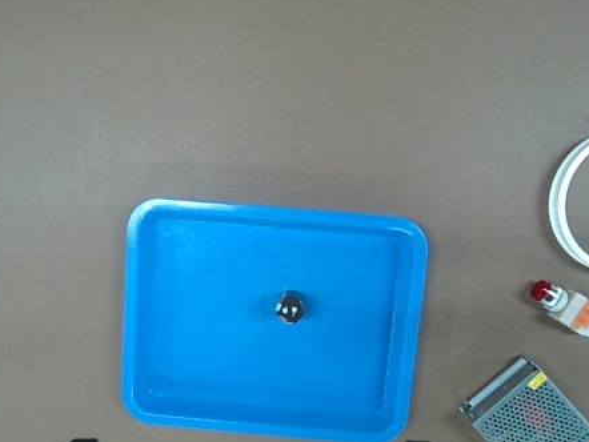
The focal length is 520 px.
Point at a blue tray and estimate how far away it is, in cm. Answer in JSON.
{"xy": [160, 389], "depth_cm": 62.7}
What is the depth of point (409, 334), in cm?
58.4
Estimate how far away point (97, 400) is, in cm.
63.2
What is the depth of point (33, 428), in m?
0.64
